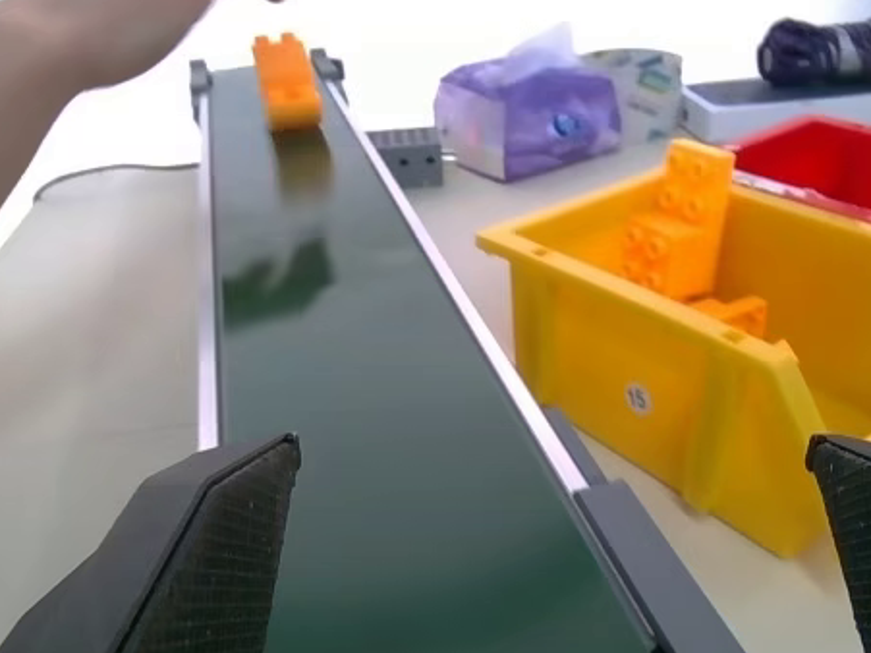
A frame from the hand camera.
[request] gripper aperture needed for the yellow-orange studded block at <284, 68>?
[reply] 3.2 centimeters
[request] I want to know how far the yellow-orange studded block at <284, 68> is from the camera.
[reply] 47.9 centimeters
